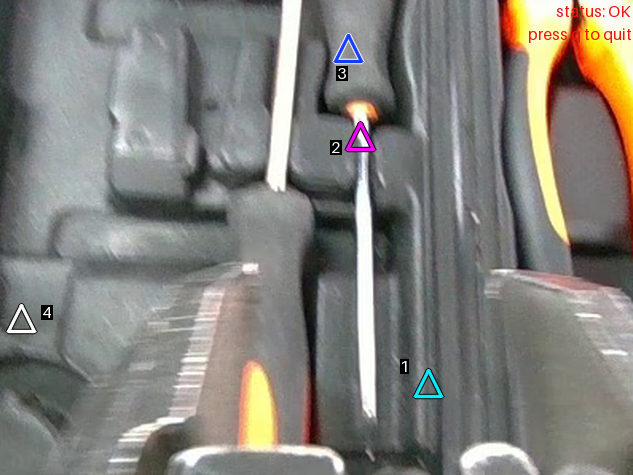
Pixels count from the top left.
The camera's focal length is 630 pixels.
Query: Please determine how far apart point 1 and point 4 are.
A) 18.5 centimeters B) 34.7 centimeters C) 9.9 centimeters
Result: C
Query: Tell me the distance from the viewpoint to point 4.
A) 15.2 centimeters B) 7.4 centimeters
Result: A
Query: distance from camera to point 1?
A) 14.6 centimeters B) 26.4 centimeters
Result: A
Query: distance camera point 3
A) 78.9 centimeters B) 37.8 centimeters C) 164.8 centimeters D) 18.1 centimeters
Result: D
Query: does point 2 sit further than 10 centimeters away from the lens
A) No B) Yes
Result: B
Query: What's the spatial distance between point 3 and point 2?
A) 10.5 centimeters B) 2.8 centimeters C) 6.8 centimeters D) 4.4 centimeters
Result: B
